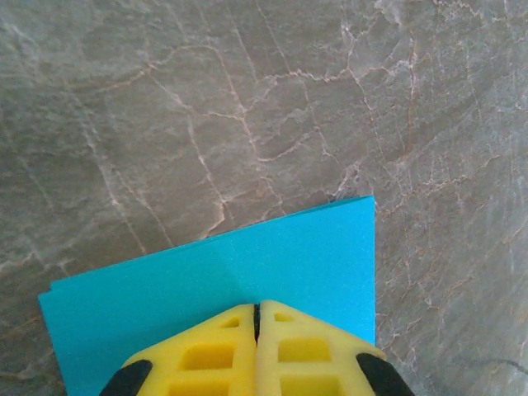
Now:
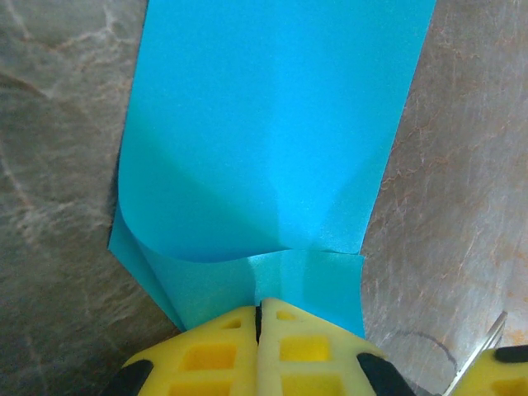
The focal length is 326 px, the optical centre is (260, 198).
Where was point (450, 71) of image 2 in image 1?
[452, 203]
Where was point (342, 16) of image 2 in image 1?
[279, 281]
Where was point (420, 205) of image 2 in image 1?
[436, 339]
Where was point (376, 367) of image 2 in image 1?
on the gripper
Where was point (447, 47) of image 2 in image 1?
[442, 186]
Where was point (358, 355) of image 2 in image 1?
on the gripper
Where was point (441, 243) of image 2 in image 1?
[482, 347]
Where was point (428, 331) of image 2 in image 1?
out of view
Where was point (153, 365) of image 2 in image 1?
on the gripper
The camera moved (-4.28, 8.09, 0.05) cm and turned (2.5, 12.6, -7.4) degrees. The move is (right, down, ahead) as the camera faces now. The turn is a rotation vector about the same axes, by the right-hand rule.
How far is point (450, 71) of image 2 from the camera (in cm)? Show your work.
In image 1: (452, 203)
Lens distortion: small
Corrected for the turn = (452, 203) rotated by (-2.5, -12.6, 7.4) degrees = (363, 234)
Parallax in y = 234 - 71 = 163 px
Pixels from centre = 234 - 198 = 36 px
Depth = (focal length * move down - pixels from centre * move ahead) / parallax = (326 * 8.09 - 36 * 0.05) / 163 = (2637.34 - 1.8) / 163 = 2635.54 / 163 = 16.2 cm
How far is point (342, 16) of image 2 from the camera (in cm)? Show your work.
In image 1: (279, 281)
Lens distortion: small
Corrected for the turn = (279, 281) rotated by (-2.5, -12.6, 7.4) degrees = (195, 295)
Parallax in y = 295 - 16 = 279 px
Pixels from centre = 295 - 198 = 97 px
Depth = (focal length * move down - pixels from centre * move ahead) / parallax = (326 * 8.09 - 97 * 0.05) / 279 = (2637.34 - 4.85) / 279 = 2632.49 / 279 = 9.4 cm
